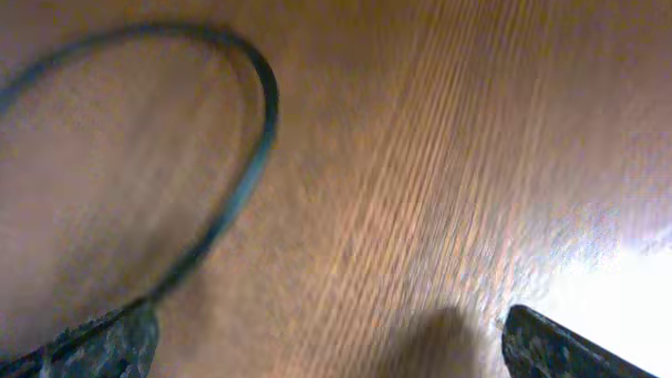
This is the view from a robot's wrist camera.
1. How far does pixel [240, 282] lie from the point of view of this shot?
Maybe 129 mm.
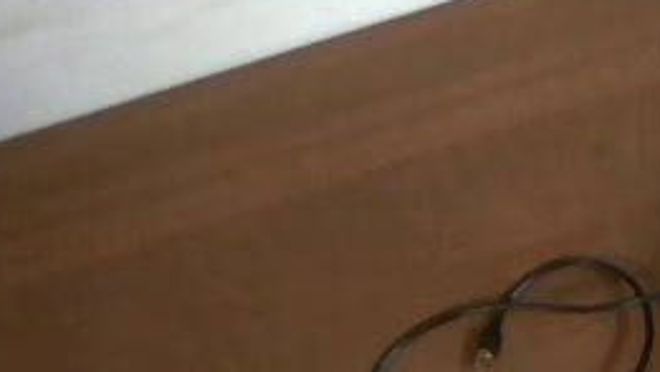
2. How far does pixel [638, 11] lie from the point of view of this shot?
Maybe 702 mm.
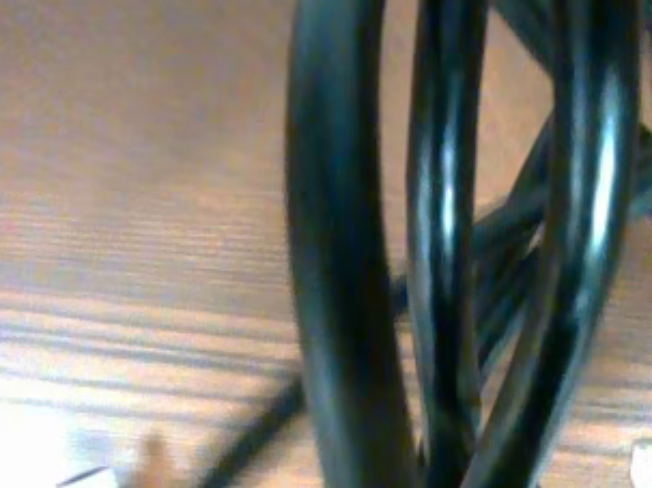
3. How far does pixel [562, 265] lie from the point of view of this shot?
Maybe 62 mm.
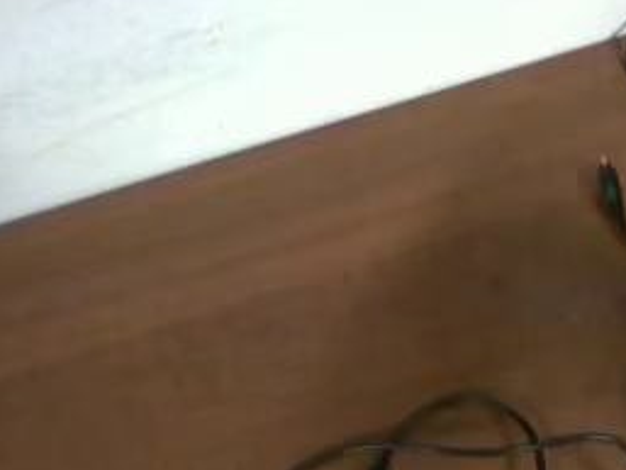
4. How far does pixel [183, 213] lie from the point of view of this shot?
Maybe 702 mm.
